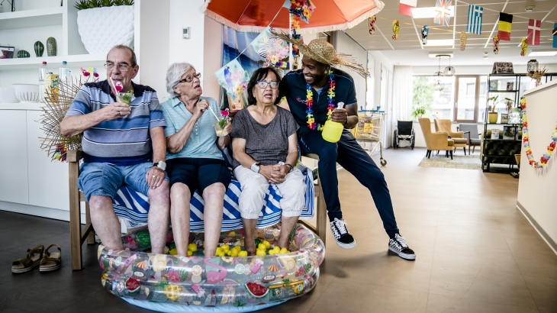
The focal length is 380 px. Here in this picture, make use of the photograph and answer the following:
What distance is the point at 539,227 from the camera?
122 inches

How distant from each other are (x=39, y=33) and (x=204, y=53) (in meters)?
1.89

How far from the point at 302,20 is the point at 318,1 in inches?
9.3

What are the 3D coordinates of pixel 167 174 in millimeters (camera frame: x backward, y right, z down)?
(-2104, -619, 100)

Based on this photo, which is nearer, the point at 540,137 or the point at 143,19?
the point at 143,19

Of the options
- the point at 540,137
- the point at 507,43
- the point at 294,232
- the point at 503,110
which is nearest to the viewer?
the point at 294,232

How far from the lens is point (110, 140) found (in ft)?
6.99

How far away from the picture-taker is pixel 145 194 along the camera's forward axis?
2047 mm

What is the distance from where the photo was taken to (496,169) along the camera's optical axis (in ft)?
23.7

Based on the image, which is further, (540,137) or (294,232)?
(540,137)

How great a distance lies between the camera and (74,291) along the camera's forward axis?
73.7 inches

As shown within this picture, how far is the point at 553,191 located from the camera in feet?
9.17

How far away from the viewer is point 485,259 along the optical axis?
2.48 metres

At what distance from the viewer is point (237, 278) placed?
1.73 m

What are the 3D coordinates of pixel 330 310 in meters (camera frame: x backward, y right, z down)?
(-1.74, 0.24, 0.71)

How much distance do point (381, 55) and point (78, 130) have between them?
10216 mm

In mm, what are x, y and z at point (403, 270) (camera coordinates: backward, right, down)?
(-2252, 745, 681)

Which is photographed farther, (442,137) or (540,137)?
(442,137)

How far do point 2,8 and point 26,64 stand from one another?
852 mm

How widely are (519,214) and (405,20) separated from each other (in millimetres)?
3987

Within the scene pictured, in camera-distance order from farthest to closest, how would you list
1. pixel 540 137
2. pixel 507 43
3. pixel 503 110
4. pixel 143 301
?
pixel 503 110 > pixel 507 43 > pixel 540 137 > pixel 143 301

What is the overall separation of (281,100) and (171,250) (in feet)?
4.16

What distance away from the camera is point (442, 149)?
944cm
